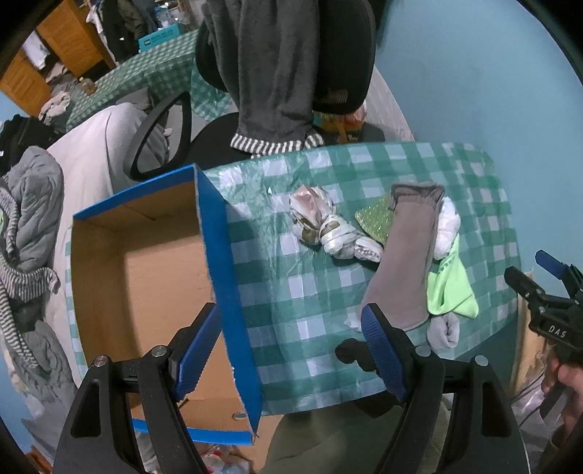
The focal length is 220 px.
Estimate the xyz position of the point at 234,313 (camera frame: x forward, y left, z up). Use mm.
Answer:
(245, 65, -78)

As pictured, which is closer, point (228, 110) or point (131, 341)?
point (131, 341)

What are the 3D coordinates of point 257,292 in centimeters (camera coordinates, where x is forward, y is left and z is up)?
(30.0, 4.6, -6.4)

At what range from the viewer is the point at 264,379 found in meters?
0.279

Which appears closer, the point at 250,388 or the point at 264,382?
the point at 250,388

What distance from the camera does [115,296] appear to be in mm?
282

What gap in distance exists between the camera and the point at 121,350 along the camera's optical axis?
0.256 metres

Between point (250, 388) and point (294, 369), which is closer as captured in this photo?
point (250, 388)

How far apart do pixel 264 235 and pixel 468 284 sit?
34.6 centimetres

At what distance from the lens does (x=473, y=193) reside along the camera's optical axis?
12.61 inches

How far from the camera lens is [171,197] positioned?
10.11 inches

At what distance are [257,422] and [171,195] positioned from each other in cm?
29.4

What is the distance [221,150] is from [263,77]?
24.2 cm

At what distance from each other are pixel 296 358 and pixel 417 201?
263 millimetres

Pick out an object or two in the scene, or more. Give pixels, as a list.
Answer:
- black office chair (346, 55)
- box (233, 292)

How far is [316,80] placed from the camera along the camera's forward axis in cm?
43.9

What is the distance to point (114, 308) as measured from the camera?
272mm

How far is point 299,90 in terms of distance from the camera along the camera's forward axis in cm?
45.8
